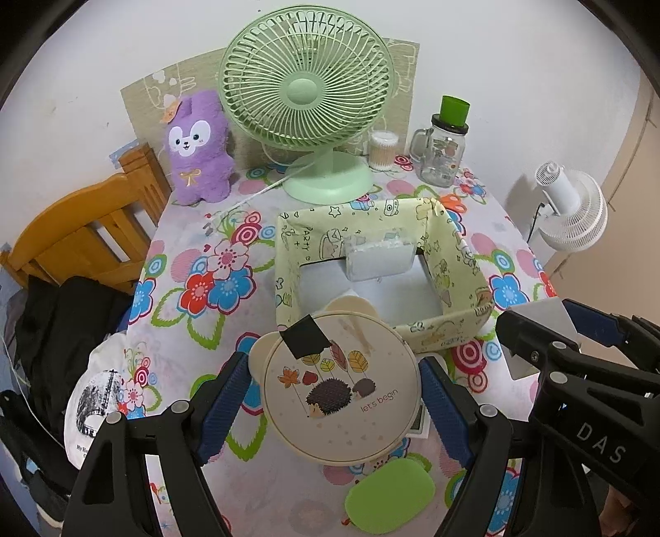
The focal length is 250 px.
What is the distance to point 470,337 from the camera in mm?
242

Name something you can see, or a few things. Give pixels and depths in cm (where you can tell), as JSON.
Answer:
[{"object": "clear plastic case", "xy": [380, 257]}, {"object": "round cream case", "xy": [340, 386], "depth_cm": 10.5}, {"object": "yellow fabric box", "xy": [462, 330], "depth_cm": 21.4}, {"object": "wooden chair", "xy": [83, 236]}, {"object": "green fan", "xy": [307, 86], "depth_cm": 21.2}]

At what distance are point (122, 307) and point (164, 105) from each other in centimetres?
62.9

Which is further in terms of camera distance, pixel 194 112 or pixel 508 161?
pixel 508 161

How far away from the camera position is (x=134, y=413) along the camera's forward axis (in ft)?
0.74

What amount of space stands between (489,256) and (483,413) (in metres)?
0.37

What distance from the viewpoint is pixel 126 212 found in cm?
45.8

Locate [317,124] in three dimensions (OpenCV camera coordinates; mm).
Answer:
(-18, -200, 263)

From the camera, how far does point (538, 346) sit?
0.08 metres

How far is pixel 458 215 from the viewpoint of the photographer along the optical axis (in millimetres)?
409

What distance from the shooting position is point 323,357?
0.364ft

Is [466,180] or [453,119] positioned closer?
[453,119]

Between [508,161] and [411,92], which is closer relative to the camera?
[411,92]

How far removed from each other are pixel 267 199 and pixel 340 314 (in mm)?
375

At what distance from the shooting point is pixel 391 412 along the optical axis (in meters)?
0.10

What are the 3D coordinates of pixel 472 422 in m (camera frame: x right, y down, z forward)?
(0.044, 0.042, 0.063)

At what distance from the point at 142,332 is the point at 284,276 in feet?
0.83

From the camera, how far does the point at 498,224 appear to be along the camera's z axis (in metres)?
0.40
